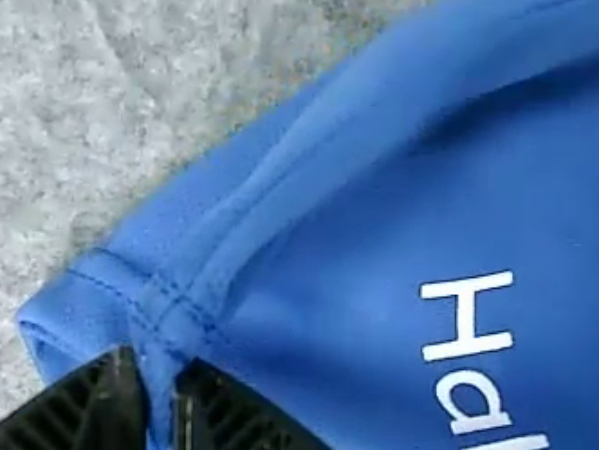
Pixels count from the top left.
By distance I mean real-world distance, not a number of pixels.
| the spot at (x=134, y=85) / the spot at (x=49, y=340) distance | 0.05 m. |
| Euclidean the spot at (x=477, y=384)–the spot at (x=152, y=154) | 0.08 m. |
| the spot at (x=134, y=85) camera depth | 0.16 m. |
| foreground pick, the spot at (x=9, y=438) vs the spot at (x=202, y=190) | The spot at (x=9, y=438). |
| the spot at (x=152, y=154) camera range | 0.16 m. |
